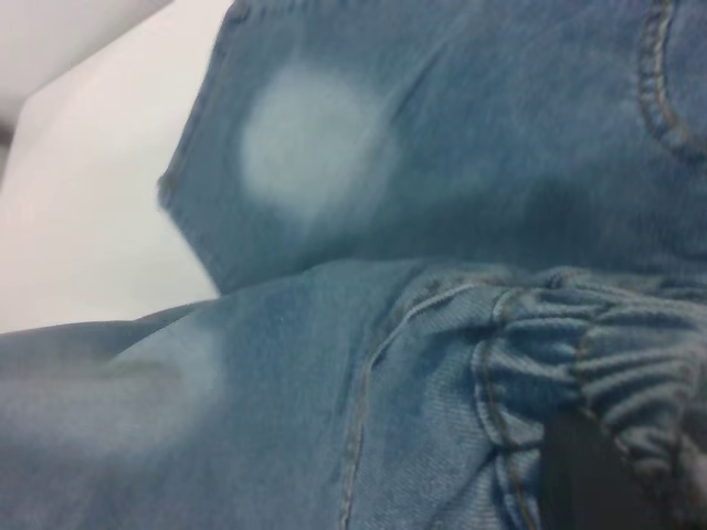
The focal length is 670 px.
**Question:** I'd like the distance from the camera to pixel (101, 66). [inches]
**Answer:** about 29.9in

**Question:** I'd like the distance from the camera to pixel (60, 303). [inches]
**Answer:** about 27.2in

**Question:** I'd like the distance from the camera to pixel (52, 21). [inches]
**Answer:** about 30.5in

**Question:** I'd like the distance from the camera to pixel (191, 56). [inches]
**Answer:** about 23.8in

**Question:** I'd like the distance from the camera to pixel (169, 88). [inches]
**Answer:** about 24.5in

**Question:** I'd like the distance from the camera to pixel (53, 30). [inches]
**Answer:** about 31.2in

